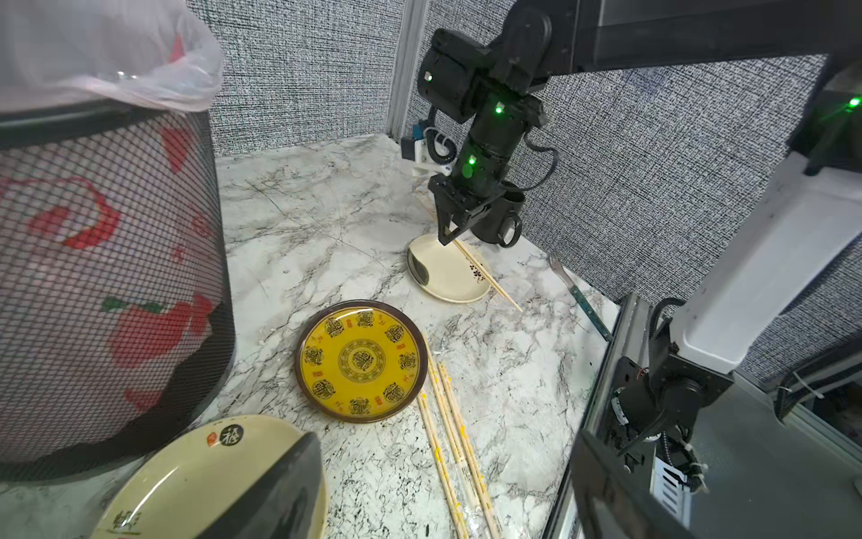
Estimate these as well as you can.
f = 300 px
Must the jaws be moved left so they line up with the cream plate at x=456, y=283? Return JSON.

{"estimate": false}

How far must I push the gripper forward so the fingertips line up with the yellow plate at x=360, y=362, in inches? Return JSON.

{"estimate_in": 8.1}

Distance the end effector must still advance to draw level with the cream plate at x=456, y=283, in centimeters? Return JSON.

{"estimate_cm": 36.6}

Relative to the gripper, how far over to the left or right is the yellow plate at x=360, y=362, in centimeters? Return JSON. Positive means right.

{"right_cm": -9.2}

